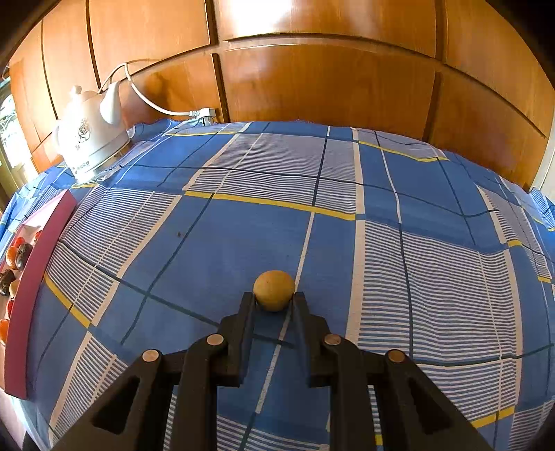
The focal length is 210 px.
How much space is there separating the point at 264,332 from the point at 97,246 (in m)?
0.18

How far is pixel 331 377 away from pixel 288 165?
0.675ft

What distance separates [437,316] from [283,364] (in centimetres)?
10.5

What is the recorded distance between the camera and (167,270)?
143 mm

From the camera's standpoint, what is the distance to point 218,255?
0.495ft

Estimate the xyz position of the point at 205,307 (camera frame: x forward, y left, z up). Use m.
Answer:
(0.124, 0.042, -0.040)

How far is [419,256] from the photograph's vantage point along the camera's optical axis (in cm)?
13.7

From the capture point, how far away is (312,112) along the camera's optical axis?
1.058 feet

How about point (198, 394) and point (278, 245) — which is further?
point (278, 245)

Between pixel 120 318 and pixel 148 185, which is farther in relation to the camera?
pixel 148 185

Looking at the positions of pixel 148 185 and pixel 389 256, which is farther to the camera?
pixel 148 185

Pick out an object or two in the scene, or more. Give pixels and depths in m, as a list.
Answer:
- tan longan (274, 290): 0.114 m

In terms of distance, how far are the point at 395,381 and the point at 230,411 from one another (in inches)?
3.16

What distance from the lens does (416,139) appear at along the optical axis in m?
0.29

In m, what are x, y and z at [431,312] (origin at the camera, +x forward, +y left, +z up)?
(0.106, -0.105, -0.047)

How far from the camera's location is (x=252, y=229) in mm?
164

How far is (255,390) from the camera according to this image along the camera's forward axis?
0.09m

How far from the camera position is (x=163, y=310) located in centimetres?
12.2
